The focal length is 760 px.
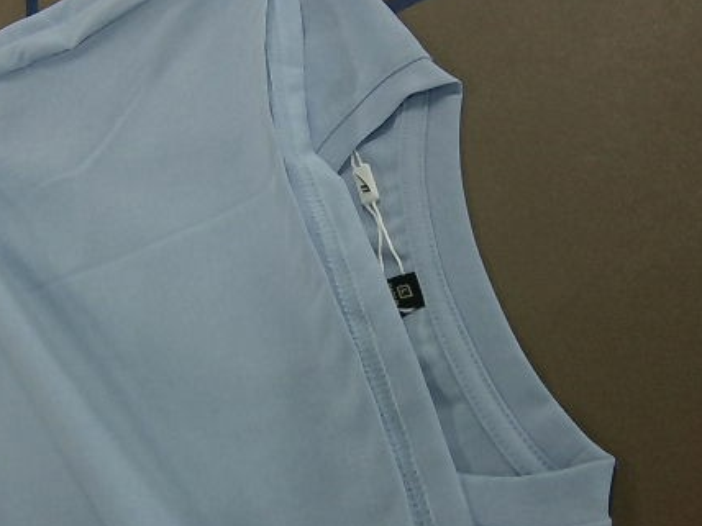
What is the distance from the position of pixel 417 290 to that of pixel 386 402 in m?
0.04

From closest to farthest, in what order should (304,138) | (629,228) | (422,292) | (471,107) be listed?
(629,228) < (422,292) < (471,107) < (304,138)

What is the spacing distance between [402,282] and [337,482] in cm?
8.1

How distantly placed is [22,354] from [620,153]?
11.16 inches

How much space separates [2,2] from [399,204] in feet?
1.11

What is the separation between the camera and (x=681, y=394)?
0.816ft

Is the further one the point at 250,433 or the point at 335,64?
the point at 335,64

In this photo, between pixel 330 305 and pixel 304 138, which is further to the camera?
pixel 304 138

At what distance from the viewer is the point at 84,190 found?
1.278 feet

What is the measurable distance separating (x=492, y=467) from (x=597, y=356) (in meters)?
0.05

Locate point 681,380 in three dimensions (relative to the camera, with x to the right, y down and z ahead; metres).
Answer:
(0.106, 0.038, 0.250)

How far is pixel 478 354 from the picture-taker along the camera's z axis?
278 millimetres

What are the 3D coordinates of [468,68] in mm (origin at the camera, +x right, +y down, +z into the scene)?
(49, -83, 326)

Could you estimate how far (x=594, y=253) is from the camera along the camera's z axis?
0.28 meters

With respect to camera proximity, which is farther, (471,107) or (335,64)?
(335,64)

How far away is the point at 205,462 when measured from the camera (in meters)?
0.30

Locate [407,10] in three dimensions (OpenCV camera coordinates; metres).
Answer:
(0.026, -0.116, 0.351)

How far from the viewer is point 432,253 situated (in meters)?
0.30

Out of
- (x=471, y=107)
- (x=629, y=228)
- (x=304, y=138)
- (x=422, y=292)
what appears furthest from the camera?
(x=304, y=138)

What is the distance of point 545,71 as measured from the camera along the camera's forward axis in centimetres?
31.1

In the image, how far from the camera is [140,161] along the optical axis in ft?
1.25

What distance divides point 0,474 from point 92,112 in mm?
195

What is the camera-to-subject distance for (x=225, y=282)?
1.091ft
